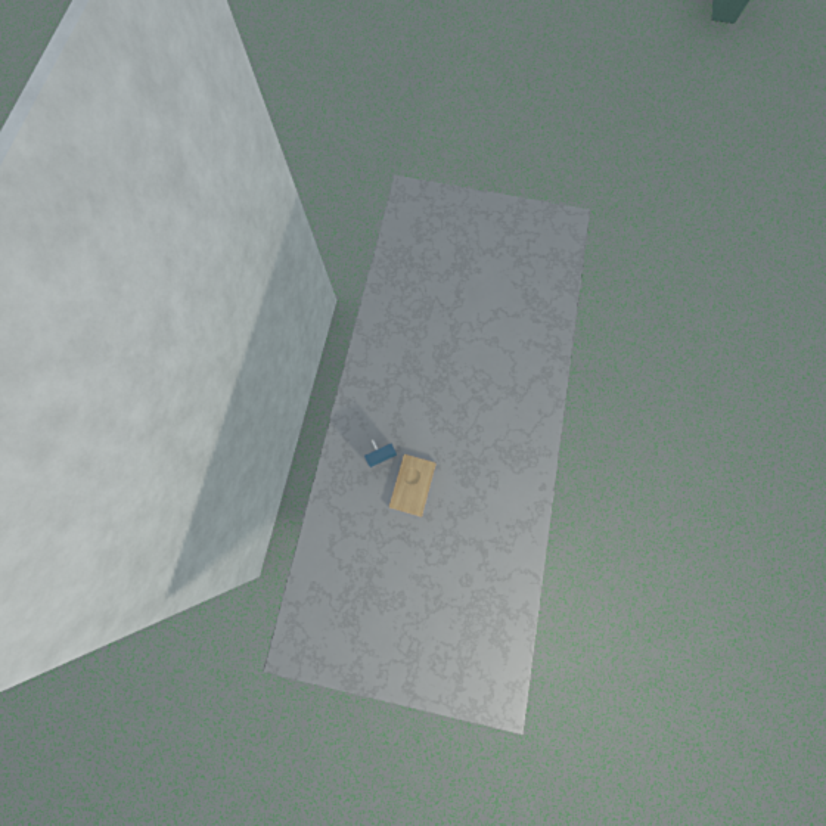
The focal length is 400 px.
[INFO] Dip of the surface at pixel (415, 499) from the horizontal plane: 0°
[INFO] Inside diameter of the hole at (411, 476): 35 millimeters
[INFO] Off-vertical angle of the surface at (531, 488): 90°
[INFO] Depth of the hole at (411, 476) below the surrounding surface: 5 millimeters
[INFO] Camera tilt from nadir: 13°
